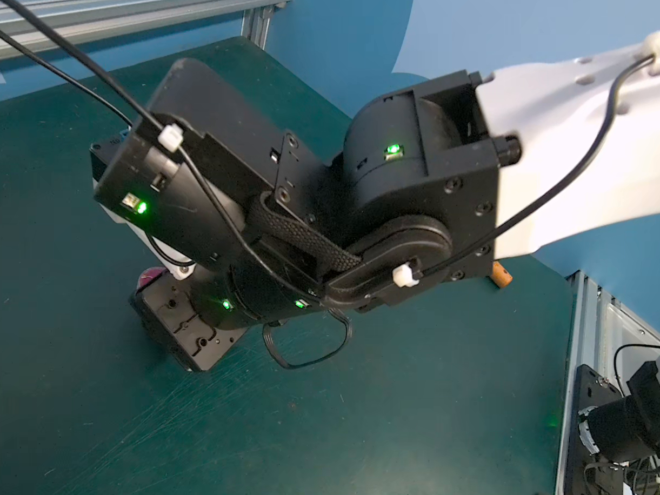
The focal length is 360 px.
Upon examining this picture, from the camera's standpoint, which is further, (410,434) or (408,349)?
(408,349)

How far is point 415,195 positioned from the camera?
155mm

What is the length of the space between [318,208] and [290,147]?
0.031 m

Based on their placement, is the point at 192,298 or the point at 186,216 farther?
the point at 192,298

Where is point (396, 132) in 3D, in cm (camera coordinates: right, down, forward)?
(3.1, -4.7, 17.3)

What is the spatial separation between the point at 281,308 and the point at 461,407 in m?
0.285

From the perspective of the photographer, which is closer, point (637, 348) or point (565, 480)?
point (565, 480)

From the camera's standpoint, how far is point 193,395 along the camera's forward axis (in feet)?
0.962

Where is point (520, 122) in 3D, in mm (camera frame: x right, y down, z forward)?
(79, -47, 156)

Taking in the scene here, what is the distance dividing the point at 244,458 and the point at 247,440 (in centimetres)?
1.3

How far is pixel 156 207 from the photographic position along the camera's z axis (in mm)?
161

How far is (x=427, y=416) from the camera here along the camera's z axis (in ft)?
1.172

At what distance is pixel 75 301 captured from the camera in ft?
1.008

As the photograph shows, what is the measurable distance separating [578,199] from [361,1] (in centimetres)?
55.6

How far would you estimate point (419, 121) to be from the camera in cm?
17.3

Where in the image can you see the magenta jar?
(150,275)

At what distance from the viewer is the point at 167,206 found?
0.529 ft

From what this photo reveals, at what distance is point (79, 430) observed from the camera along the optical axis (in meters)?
0.253
